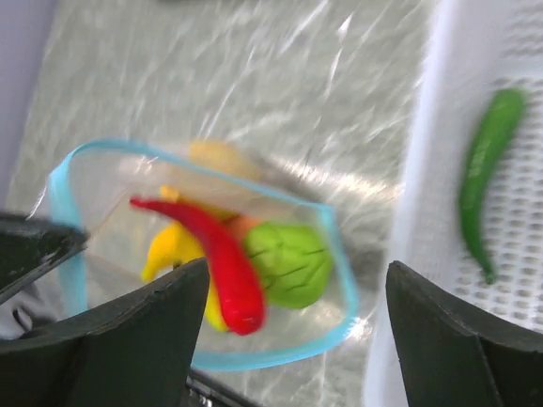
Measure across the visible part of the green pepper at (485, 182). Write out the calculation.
True size ≈ 14.2 cm
Opposite edges: (472, 257), (503, 90)
Size in pixels = sqrt((503 - 472)^2 + (257 - 90)^2) = 170 px
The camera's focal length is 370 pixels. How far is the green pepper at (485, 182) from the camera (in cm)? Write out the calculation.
Distance = focal length * true size / size in pixels = 370 * 14.2 / 170 = 30.9 cm
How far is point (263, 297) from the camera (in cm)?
22.2
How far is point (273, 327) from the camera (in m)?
0.397
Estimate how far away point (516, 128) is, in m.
0.313
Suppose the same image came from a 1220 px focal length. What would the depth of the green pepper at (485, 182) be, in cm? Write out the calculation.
Distance = focal length * true size / size in pixels = 1220 * 14.2 / 170 = 101.9 cm
